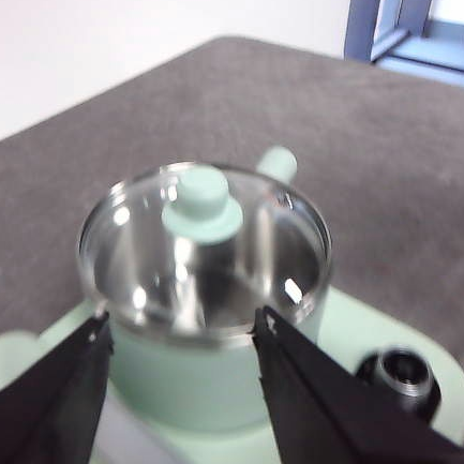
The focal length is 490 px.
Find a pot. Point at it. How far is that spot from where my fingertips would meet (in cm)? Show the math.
Where the fingertips would meet: at (188, 324), depth ≈ 12.3 cm
Pot: at (201, 281), depth ≈ 34.1 cm
Forward = object depth − fingertip depth = 34.1 − 12.3 = 21.8 cm
Right of the fingertips ≈ 1.1 cm
Down from the fingertips ≈ 2.2 cm
Distance = √(forward² + right² + down²) = √(21.8² + 1.1² + 2.2²) = 21.9 cm
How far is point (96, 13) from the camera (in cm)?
76.6
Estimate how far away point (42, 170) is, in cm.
64.3
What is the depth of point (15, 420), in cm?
7.5
